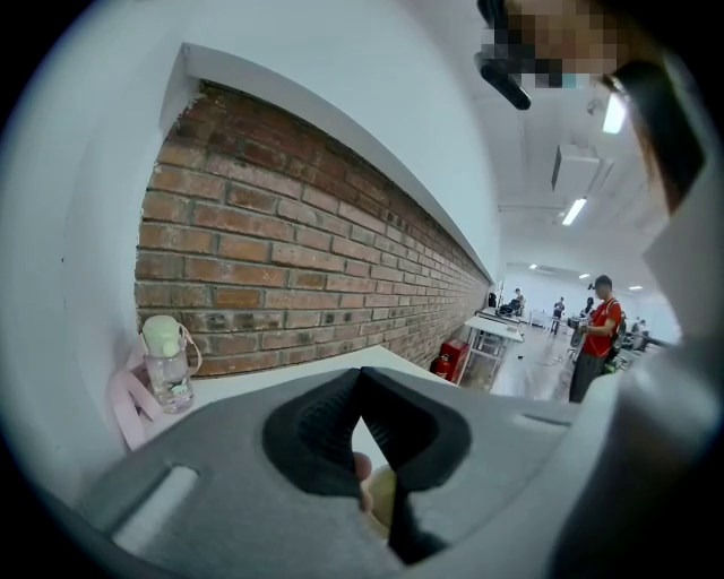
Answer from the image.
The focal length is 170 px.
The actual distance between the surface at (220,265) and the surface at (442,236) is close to 119.8 centimetres.
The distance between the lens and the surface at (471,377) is 202.7 centimetres.
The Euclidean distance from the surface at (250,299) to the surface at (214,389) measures 23.4 centimetres.
